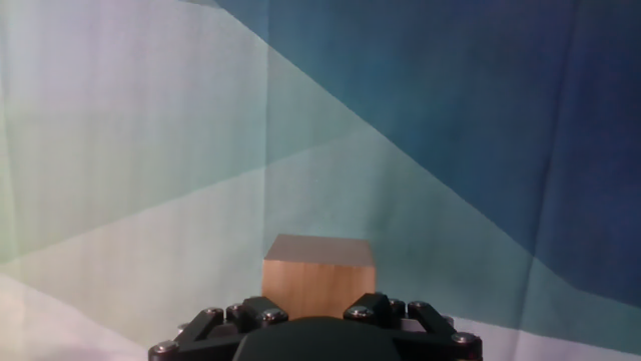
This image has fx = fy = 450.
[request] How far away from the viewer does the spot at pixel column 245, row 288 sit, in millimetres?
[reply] 378 mm or so.
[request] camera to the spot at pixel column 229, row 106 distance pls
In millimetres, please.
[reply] 347 mm, roughly.
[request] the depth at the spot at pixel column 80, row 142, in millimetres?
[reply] The depth is 366 mm.
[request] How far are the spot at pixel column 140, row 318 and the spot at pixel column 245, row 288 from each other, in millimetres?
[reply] Roughly 100 mm.
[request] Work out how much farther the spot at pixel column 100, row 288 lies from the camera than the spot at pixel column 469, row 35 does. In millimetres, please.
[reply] Looks like 75 mm.
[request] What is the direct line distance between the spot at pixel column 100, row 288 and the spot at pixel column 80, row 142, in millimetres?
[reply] My estimate is 126 mm.
